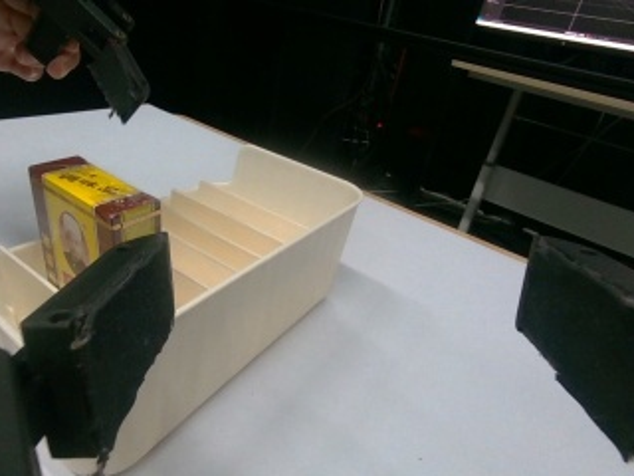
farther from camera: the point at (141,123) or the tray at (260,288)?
The point at (141,123)

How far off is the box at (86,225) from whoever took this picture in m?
Roughly 0.171 m

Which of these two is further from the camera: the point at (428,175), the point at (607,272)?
The point at (428,175)

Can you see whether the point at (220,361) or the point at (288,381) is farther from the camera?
The point at (288,381)

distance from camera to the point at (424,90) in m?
Roughly 2.128 m

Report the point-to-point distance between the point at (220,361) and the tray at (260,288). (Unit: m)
Roughly 0.045 m

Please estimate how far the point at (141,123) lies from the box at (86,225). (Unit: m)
Roughly 0.516 m

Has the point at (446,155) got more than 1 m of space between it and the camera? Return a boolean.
True

